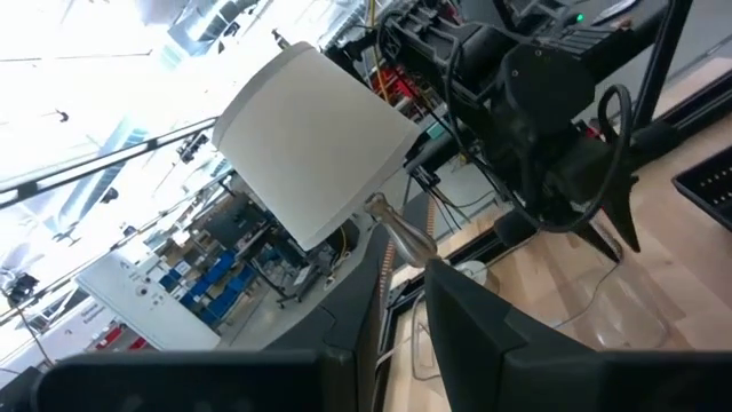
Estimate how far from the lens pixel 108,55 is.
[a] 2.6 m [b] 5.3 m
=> a
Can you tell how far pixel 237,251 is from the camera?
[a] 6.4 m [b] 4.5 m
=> b
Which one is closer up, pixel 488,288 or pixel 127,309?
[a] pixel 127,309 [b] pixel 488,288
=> b
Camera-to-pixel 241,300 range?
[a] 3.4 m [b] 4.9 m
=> b
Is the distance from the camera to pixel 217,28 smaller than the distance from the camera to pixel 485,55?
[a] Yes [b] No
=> b
